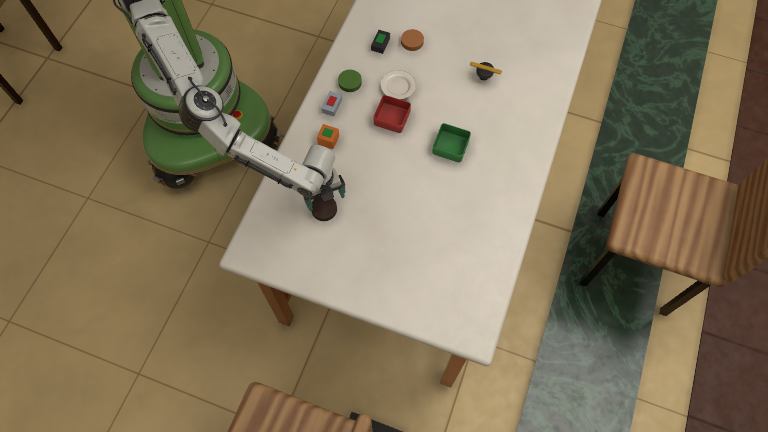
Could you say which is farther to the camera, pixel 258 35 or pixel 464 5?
pixel 258 35

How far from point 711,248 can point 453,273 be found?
99.8 centimetres

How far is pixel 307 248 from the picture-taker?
191.6cm

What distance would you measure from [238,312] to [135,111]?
1143 mm

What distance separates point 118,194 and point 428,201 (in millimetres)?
1576

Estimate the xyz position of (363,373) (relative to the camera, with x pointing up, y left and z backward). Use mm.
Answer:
(-621, 81, -2512)

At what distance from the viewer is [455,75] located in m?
2.187

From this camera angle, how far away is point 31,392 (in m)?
2.477

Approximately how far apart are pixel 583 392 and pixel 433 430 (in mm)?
600

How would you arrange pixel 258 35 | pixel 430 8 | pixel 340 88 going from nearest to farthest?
pixel 340 88, pixel 430 8, pixel 258 35

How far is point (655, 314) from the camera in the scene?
8.584 ft

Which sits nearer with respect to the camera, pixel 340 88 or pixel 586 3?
pixel 340 88

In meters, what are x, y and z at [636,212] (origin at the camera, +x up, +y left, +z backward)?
(0.013, -0.904, -2.280)

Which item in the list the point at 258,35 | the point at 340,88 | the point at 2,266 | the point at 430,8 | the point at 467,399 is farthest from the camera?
the point at 258,35

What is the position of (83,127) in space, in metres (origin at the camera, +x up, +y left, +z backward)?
(0.415, 1.409, -2.988)

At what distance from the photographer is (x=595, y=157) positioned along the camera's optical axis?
9.531 ft

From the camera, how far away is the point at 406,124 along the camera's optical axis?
2.103 metres

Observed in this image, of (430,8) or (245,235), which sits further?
(430,8)

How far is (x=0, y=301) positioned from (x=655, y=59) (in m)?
3.172

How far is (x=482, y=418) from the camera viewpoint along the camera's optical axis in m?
2.441

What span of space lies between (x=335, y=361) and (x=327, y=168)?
3.590 feet

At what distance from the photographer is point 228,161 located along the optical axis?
291.3 cm

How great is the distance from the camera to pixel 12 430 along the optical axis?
2418mm
